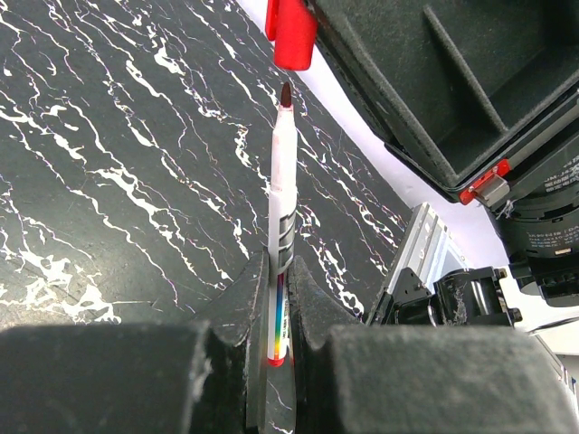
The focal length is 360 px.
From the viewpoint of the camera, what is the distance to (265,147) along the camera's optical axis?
48.0 cm

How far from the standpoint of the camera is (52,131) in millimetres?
313

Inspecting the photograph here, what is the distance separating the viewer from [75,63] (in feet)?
1.169

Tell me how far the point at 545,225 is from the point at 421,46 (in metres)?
0.130

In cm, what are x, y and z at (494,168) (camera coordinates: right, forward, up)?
(7.2, 11.9, 1.7)

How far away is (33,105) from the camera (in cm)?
31.2

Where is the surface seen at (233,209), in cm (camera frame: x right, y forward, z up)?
(-5.6, 40.2, 1.1)

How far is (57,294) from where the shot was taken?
26.3 cm

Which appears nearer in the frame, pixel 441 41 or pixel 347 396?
pixel 347 396

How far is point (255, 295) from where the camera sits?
0.101 metres

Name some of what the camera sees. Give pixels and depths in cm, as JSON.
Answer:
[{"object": "red cap", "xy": [291, 33], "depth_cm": 9.4}, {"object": "pen", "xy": [281, 172], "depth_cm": 12.1}]

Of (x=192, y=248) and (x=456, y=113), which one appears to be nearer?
(x=456, y=113)

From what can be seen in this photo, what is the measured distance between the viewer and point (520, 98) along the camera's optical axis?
11.5cm

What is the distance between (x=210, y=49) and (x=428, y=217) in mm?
481

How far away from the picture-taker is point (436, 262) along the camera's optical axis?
24.66 inches

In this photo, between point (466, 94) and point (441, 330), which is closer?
point (441, 330)

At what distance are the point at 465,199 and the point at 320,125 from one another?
486mm

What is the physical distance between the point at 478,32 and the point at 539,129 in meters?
0.039
